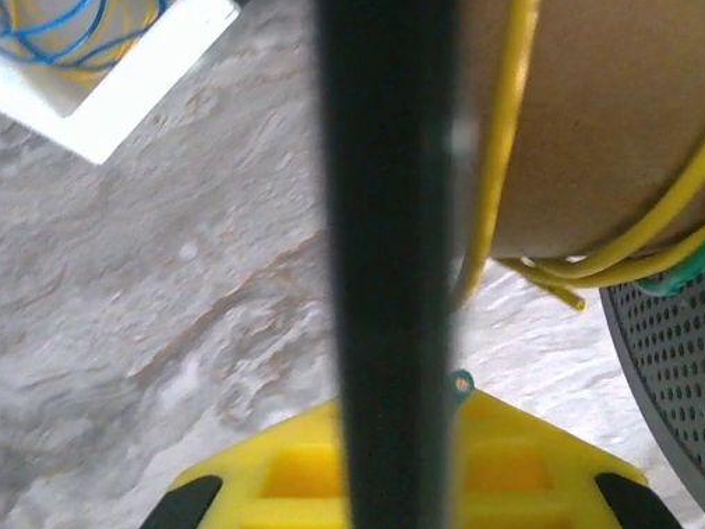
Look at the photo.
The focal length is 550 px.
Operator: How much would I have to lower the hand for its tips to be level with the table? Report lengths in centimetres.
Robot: 24.0 cm
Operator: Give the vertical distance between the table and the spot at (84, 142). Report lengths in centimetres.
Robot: 3.8 cm
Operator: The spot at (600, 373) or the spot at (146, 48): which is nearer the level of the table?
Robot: The spot at (600, 373)
